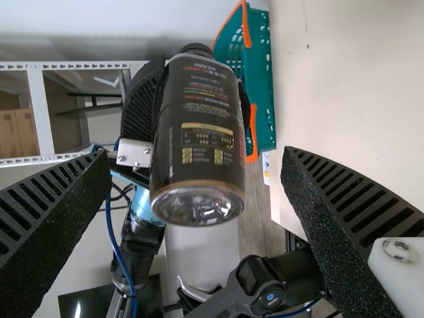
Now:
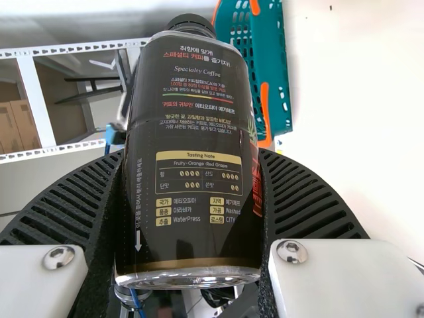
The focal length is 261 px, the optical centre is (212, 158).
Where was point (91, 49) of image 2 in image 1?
[98, 67]
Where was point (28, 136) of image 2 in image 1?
[27, 143]
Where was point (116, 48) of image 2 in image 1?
[121, 68]
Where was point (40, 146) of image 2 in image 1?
[39, 154]
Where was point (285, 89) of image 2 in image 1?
[271, 111]
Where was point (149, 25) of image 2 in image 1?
[151, 50]
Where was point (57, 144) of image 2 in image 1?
[56, 152]
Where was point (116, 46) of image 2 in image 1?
[120, 66]
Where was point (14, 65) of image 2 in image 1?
[22, 77]
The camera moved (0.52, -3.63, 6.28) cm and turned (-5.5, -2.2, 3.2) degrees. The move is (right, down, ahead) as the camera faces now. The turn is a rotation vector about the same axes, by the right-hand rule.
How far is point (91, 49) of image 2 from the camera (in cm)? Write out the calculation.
In image 1: (98, 67)
Lens distortion: small
Without the rotation = (98, 67) rotated by (5.5, 2.2, -3.2) degrees = (100, 46)
Disparity in x = 100 - 91 = 9 px, too small to triangulate
Depth: about 99.4 cm
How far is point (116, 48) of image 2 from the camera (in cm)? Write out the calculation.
In image 1: (121, 68)
Lens distortion: small
Without the rotation = (121, 68) rotated by (5.5, 2.2, -3.2) degrees = (123, 46)
Disparity in x = 123 - 116 = 7 px, too small to triangulate
Depth: about 101.6 cm
